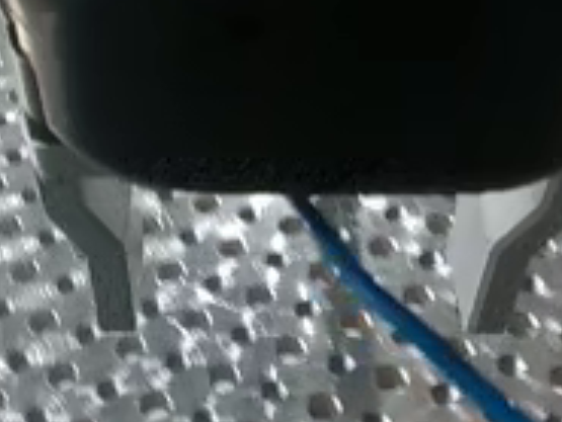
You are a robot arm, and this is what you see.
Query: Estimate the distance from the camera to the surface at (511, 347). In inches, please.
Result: About 9.9 inches
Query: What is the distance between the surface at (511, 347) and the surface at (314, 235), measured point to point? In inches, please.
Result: About 2.6 inches
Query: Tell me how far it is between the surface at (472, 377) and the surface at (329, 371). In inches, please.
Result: About 1.5 inches
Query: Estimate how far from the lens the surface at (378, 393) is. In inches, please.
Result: About 9.6 inches
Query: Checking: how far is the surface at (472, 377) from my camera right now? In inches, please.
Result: About 9.7 inches
